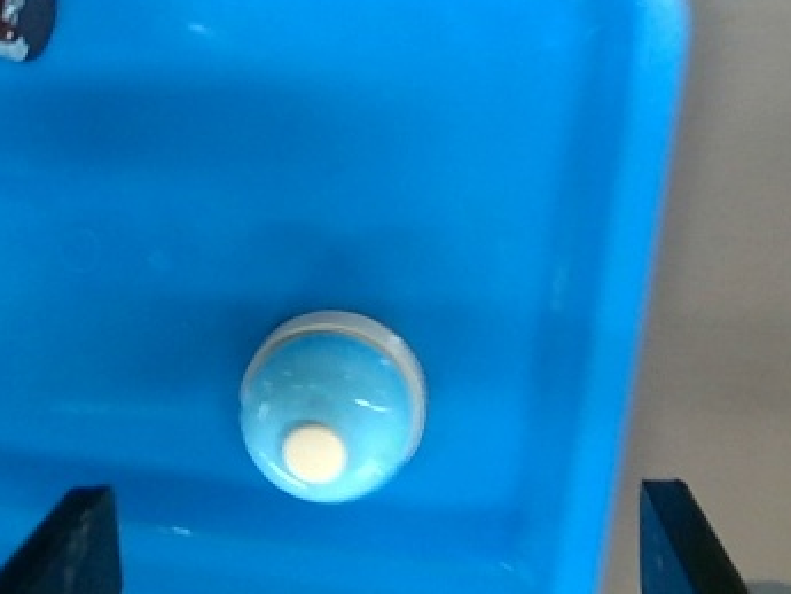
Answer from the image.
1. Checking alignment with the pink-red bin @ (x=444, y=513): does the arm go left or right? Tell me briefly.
I can't answer that: there isn't a pink-red bin in the photo.
